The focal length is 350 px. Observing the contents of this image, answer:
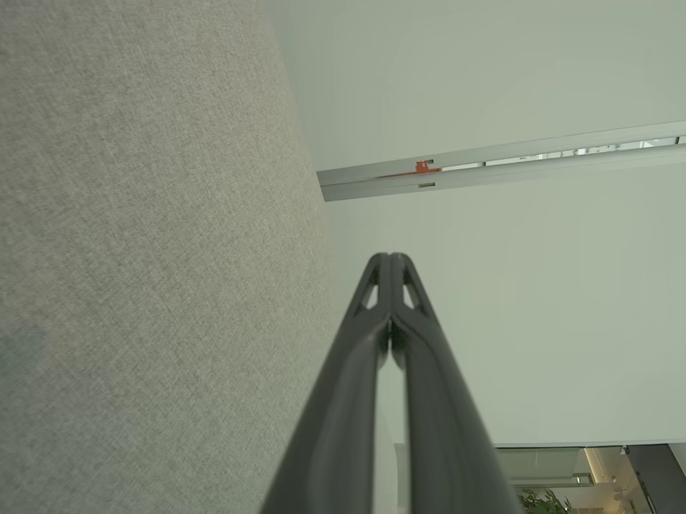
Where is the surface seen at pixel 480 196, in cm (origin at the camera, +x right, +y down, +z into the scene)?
(28.5, -12.6, 69.4)

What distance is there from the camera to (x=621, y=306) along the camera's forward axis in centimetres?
74.7

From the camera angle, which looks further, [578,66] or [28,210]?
[578,66]

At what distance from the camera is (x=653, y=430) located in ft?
3.02

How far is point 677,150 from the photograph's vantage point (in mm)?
569

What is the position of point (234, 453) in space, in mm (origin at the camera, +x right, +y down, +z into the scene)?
(-69, 126, 231)

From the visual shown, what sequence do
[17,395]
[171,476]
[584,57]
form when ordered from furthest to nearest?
[584,57] > [171,476] > [17,395]

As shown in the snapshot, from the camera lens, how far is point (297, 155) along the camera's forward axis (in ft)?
1.22

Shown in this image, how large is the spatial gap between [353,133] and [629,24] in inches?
20.09

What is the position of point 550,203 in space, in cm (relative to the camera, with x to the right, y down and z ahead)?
(42.3, -10.9, 66.6)

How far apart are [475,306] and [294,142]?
644 millimetres

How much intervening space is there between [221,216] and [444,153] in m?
0.55

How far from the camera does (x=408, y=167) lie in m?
0.70

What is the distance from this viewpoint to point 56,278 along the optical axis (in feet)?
0.46

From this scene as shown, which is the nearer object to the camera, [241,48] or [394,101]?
[241,48]

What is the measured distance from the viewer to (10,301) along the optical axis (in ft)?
0.42

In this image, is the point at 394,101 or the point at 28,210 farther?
the point at 394,101

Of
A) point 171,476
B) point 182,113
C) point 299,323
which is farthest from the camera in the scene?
point 299,323

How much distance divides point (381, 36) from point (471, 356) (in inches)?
30.95

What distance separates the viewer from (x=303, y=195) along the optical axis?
37.5cm

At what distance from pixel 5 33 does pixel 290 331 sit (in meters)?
0.25

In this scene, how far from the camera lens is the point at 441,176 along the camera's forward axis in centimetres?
69.5

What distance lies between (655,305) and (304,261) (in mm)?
858
